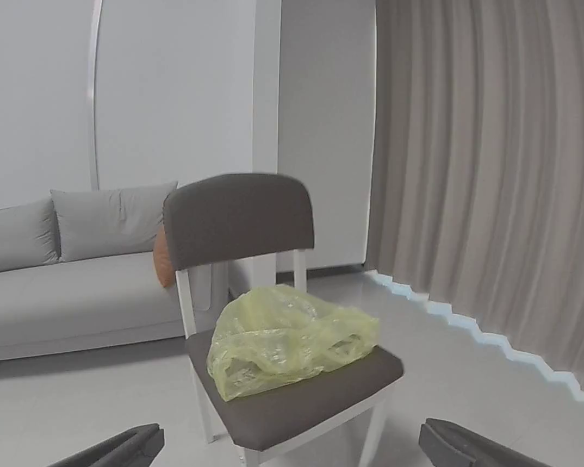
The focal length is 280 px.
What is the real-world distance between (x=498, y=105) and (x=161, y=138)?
2.001m

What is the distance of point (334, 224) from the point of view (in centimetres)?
228.6

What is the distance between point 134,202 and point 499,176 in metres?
2.018

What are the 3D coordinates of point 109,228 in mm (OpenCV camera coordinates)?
(-974, -62, 1360)

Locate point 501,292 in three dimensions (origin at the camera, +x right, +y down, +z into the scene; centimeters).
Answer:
(117.5, 28.3, 134.0)

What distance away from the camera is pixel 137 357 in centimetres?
114.1

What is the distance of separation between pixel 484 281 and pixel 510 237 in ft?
1.063

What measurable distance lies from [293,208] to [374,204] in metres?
1.781

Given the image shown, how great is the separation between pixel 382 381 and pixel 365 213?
2041 mm

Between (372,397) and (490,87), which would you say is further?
(490,87)

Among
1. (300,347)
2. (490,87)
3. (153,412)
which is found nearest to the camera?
(300,347)

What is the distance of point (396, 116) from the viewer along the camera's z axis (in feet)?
6.846

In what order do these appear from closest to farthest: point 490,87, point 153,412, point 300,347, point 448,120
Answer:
point 300,347, point 153,412, point 490,87, point 448,120

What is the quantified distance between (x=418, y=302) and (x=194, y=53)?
2276 mm

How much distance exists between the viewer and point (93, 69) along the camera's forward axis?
4.731 feet

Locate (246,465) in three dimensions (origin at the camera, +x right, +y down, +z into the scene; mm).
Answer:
(-75, 377, 361)

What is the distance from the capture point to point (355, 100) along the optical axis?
2205 millimetres

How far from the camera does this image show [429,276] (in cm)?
188.3

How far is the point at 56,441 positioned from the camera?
60.7 centimetres

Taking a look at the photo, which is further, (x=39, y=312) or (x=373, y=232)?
(x=373, y=232)

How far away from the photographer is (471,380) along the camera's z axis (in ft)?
3.371

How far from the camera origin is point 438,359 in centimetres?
120.2

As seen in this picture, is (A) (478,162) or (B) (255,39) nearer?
(B) (255,39)
